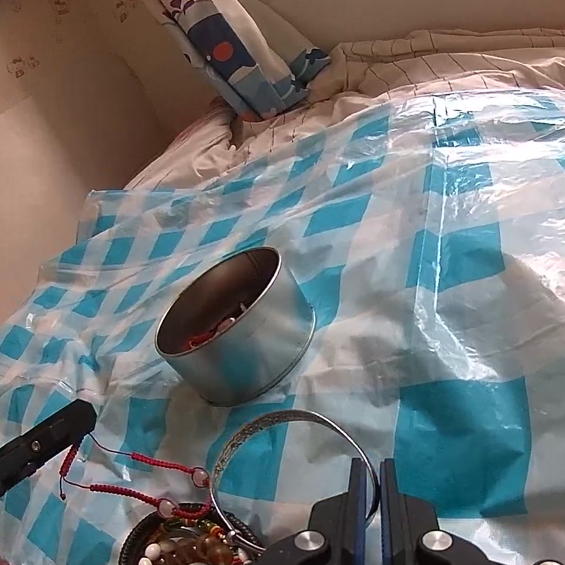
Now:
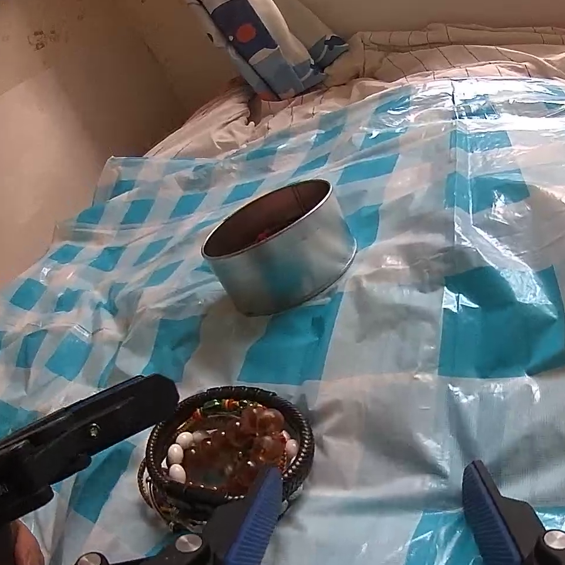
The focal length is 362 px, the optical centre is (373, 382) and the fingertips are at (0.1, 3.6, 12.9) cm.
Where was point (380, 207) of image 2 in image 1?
[343, 270]
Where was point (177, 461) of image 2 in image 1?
out of view
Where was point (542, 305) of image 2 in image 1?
[505, 433]
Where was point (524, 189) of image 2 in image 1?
[499, 260]
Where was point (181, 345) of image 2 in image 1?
[151, 429]
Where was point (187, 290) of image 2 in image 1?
[154, 365]
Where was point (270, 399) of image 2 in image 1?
[225, 521]
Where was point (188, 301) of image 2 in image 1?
[155, 379]
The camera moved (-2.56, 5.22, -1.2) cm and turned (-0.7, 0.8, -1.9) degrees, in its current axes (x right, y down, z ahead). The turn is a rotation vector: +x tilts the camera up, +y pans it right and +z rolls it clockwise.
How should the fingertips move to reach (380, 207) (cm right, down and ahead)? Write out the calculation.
Same point in image 1: (343, 270)
Lens distortion: too large to triangulate
Depth ≈ 24.7 cm
Right of the camera ≈ 0.5 cm
Down from the camera ≈ -13.0 cm
Offset = (right, down, depth) − fingertips = (0.5, -13.0, 24.7) − (0.1, 3.6, 12.9) = (0.4, -16.6, 11.8) cm
Is that point where the fingertips would close? no
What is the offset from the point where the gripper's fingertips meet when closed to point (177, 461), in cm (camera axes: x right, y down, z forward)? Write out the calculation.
Same point in image 1: out of view, so can't triangulate
Depth ≈ 14.5 cm
Right of the camera ≈ -9.0 cm
Down from the camera ≈ 3.6 cm
Offset = (right, down, depth) − fingertips = (-9.0, 3.6, 14.5) − (0.1, 3.6, 12.9) = (-9.1, 0.0, 1.6) cm
Is that point where the fingertips would close? no
